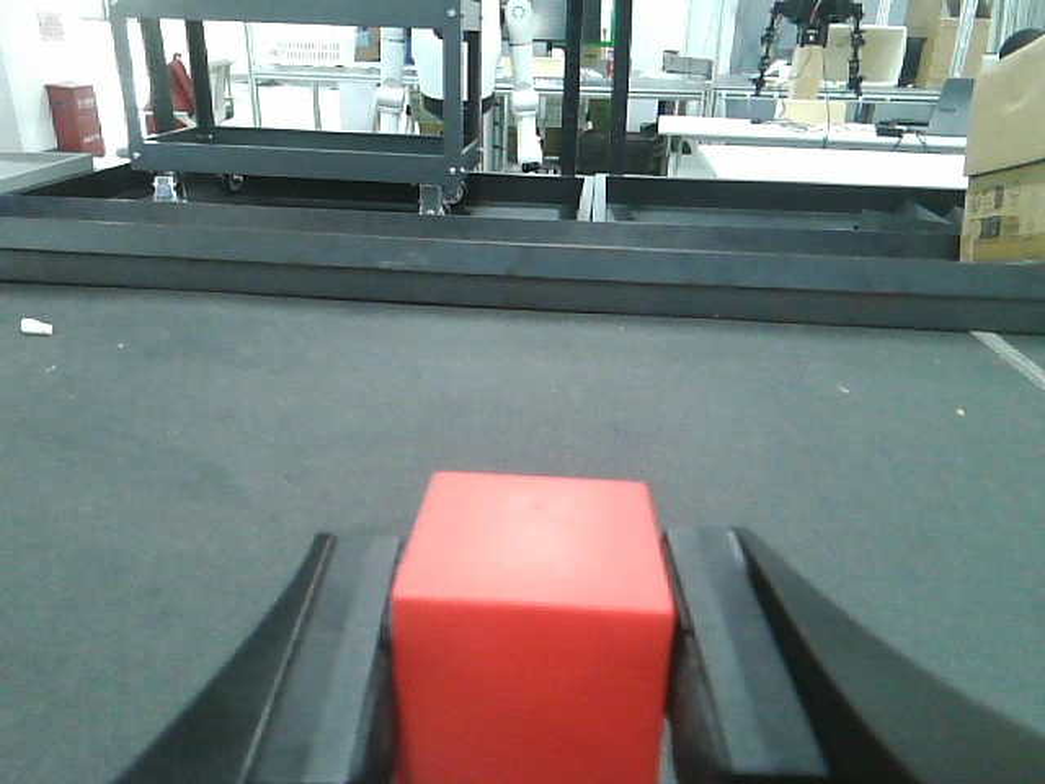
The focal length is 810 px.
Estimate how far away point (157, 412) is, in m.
0.675
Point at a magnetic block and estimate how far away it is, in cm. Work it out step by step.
Position in the image: (534, 611)
Opposite edges: (392, 628), (673, 628)
Apparent size = 673 - 392 = 281 px
Physical size ≈ 3.2 cm
Distance = focal length · physical size / apparent size = 810 · 3.2 / 281 = 9.2 cm
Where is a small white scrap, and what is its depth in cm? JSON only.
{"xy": [30, 327], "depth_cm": 83.4}
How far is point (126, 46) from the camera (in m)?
1.552
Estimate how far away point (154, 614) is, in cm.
45.2
